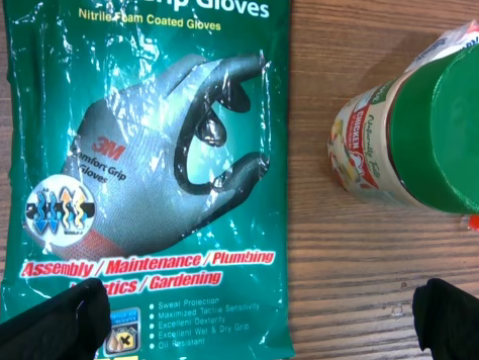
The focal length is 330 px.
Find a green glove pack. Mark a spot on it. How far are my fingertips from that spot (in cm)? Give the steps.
Where the fingertips would meet: at (263, 296), depth ≈ 9.5 cm
Green glove pack: at (148, 76), depth ≈ 15.5 cm
Ahead = object depth - fingertip depth = 15.5 - 9.5 = 6.0 cm
Right of the fingertips ≈ -5.5 cm
Down from the fingertips ≈ -8.3 cm
Straight-line distance = √(ahead² + right² + down²) = √(6.0² + (-5.5)² + (-8.3)²) = 11.6 cm
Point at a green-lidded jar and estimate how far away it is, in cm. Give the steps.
Pixel: (455, 132)
Edge pixels: (448, 56), (448, 211)
Apparent size = 211 - 56 = 155 px
Actual size ≈ 5.8 cm
Depth = focal length · actual size / apparent size = 330 · 5.8 / 155 = 12.3 cm
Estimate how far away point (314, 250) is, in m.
0.19
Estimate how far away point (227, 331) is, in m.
0.16
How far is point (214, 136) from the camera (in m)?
0.16
